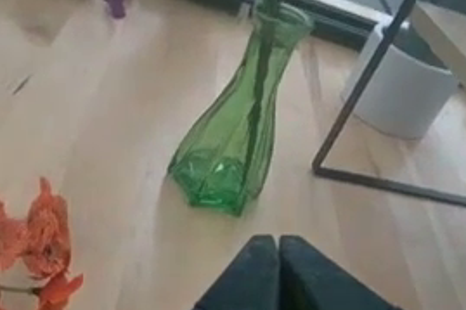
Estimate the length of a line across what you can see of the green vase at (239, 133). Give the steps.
Actual size ~ 13.3 cm
Edges: (199, 204), (307, 17)
Size in the image = sqrt((307 - 199)**2 + (204 - 17)**2) = 216 px
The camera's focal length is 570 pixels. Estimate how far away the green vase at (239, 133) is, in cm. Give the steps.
Distance = focal length * actual size / size in the image = 570 * 13.3 / 216 = 35.1 cm
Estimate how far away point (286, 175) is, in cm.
42.6
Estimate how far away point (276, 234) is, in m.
0.369
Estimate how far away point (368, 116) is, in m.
0.535
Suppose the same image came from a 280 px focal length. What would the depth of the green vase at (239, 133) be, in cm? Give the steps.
Distance = focal length * actual size / size in the image = 280 * 13.3 / 216 = 17.2 cm
